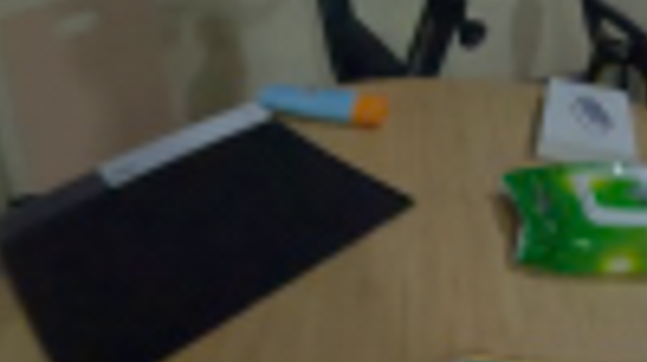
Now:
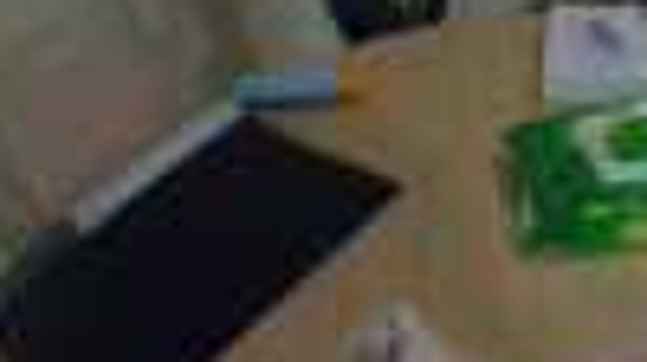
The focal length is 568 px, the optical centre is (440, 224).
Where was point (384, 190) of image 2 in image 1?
[399, 202]
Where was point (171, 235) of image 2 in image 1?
[200, 205]
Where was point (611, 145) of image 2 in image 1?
[597, 195]
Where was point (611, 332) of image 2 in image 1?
[587, 338]
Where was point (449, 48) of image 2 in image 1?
[455, 99]
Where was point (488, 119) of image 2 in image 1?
[489, 162]
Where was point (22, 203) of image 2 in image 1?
out of view
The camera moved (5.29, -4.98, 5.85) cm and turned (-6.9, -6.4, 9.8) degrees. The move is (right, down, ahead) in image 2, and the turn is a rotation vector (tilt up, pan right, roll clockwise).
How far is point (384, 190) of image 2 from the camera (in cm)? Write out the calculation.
Match in image 1: (399, 202)
Lens distortion: small
Corrected for the turn = (399, 202) rotated by (6.9, 6.4, -9.8) degrees = (453, 135)
Disparity in x = 453 - 384 = 69 px
Pixels from centre = 453 - 440 = 13 px
Depth = (focal length × move right - pixels from centre × move ahead) / disparity = (568 × 5.29 - 13 × 5.85) / 69 = (3004.72 - 76.05) / 69 = 2928.67 / 69 = 42.4 cm
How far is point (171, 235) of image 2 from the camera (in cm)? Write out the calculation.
Match in image 1: (200, 205)
Lens distortion: too large to triangulate
Depth ≈ 40.8 cm
